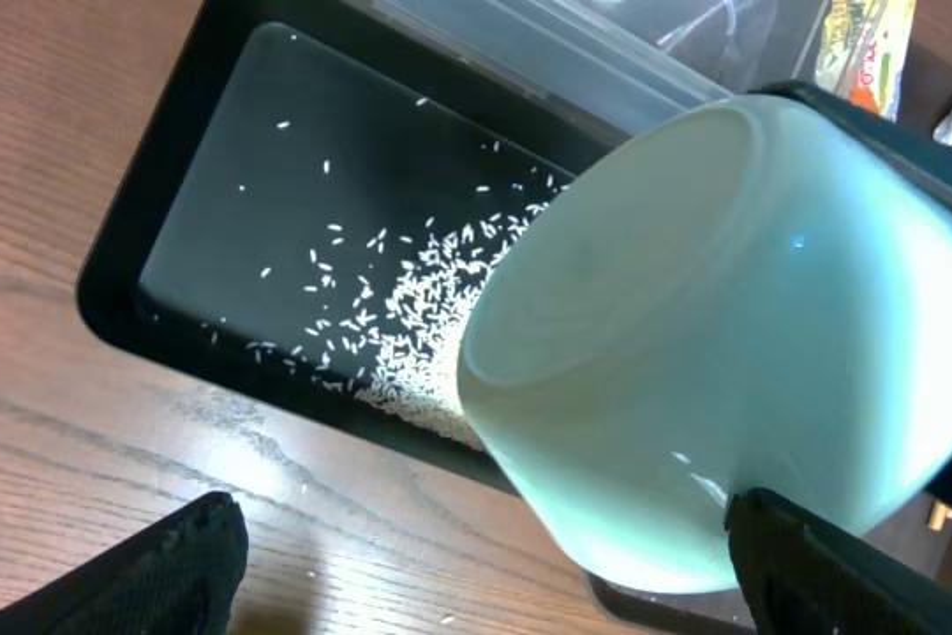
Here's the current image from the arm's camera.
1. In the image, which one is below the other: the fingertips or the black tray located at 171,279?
The fingertips
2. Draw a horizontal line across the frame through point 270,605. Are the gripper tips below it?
No
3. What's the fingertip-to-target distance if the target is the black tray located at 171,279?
Around 0.260 metres
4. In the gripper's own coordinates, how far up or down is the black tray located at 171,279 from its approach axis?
Down: 0.039 metres
